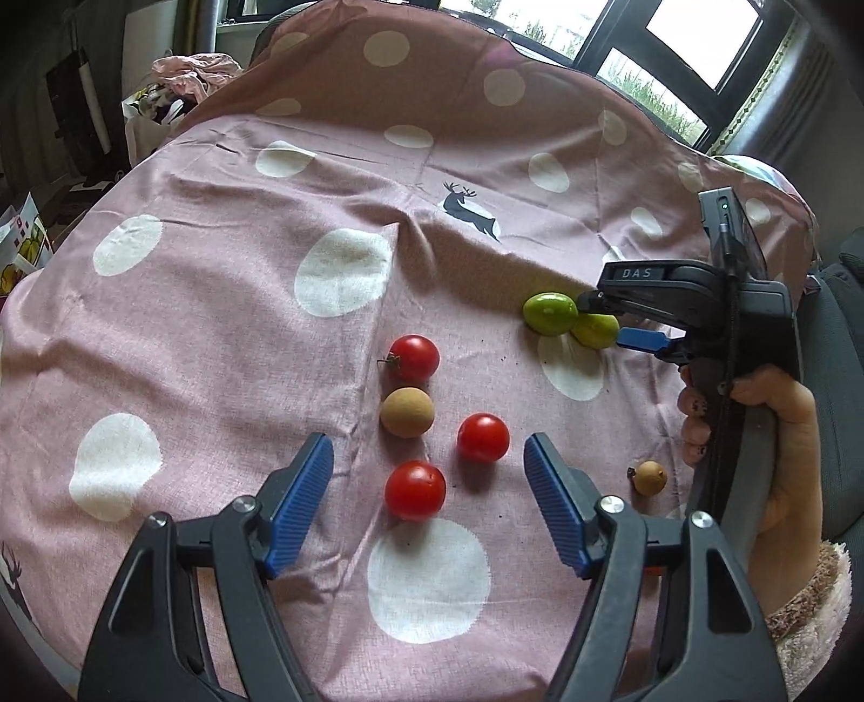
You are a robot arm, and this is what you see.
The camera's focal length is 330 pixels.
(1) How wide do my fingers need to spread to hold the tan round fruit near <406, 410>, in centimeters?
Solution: 2.8 cm.
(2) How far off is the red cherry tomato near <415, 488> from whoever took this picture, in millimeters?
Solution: 140 mm.
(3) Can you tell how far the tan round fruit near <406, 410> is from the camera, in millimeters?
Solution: 165 mm.
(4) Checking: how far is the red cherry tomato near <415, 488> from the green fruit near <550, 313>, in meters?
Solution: 0.162 m.
